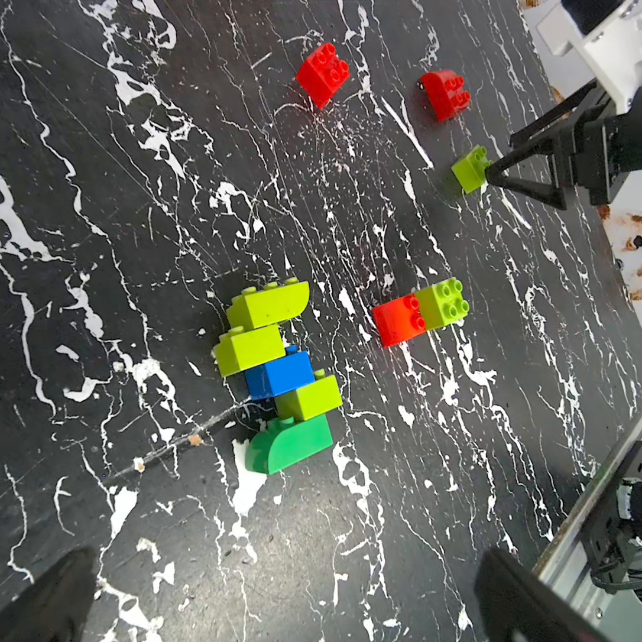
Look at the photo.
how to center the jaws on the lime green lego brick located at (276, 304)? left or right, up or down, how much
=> left by 0.7 cm; up by 0.3 cm
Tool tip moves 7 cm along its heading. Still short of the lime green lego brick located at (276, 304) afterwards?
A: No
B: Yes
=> B
